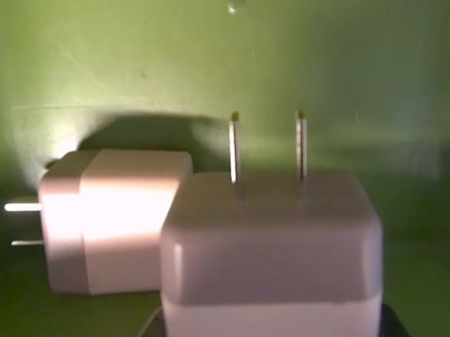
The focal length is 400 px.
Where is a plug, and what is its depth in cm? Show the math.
Position in the image: (270, 242)
Endpoints: (161, 280), (381, 276)
Span in the image = √((381 - 161)² + (280 - 276)²) = 220 px
True span ≈ 4.2 cm
Distance = focal length × true span / span in the image = 400 × 4.2 / 220 = 7.6 cm
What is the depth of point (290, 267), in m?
0.075
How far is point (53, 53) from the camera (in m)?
0.140
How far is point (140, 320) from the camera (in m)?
0.135
